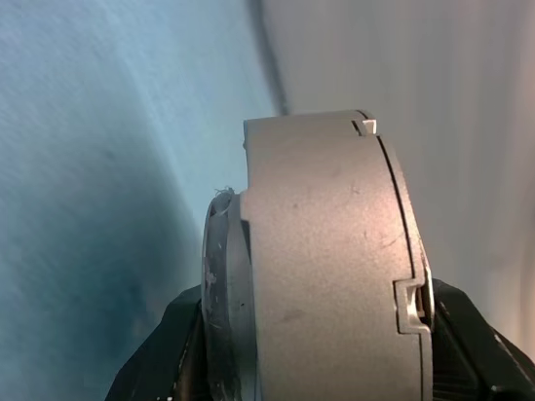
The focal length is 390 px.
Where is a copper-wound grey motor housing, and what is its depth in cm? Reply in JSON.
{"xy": [317, 302], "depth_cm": 6.6}
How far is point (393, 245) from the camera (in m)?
0.069
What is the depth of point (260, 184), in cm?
7.6
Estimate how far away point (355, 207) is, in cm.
7.2
